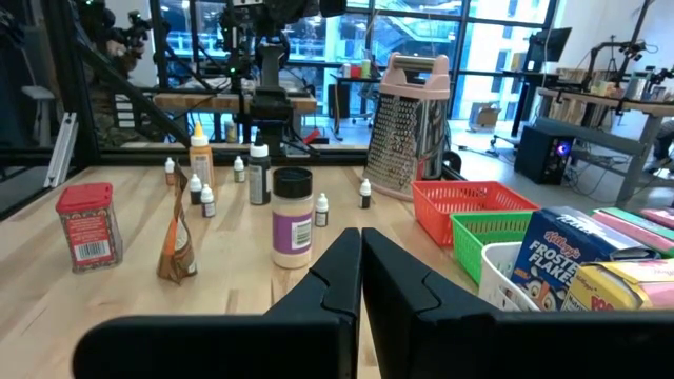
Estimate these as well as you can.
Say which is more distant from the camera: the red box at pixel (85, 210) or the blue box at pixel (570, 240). the red box
